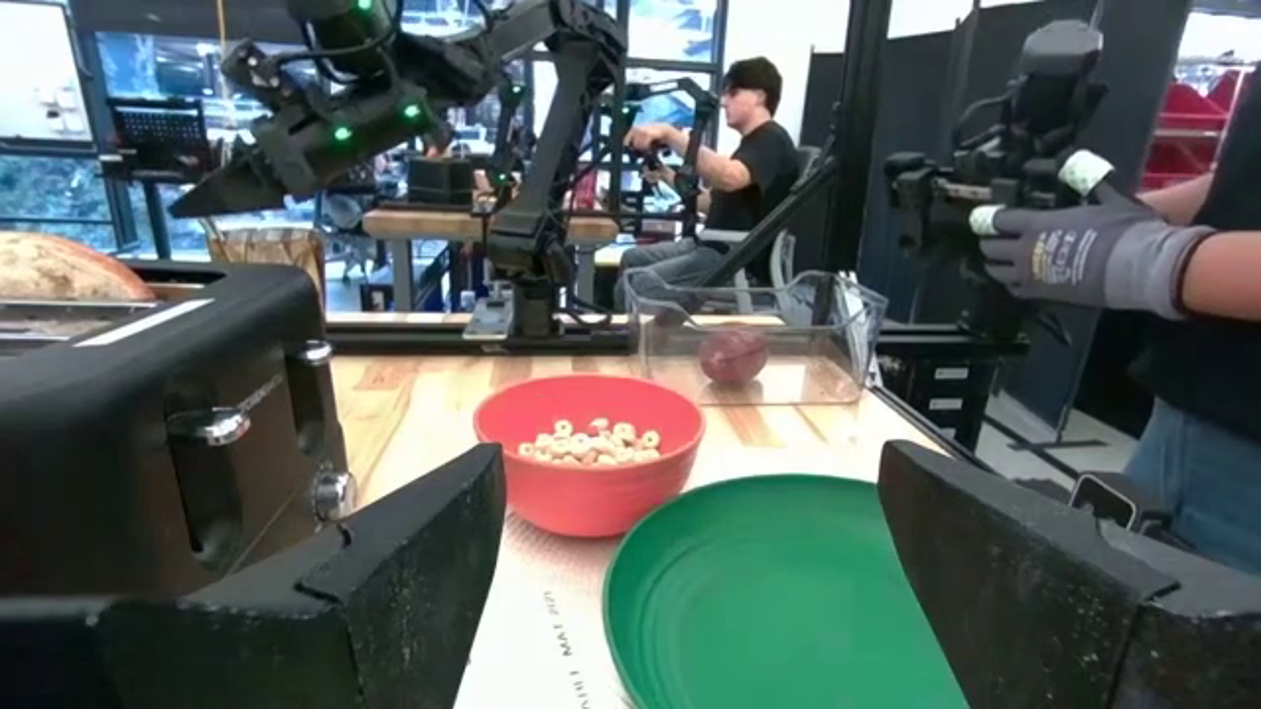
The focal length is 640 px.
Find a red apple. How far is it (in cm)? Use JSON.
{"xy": [733, 347], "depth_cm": 64.4}
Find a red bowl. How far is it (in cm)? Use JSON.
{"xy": [584, 501], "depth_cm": 37.1}
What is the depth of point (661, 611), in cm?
33.1
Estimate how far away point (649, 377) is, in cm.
66.0
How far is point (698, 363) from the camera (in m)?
0.654
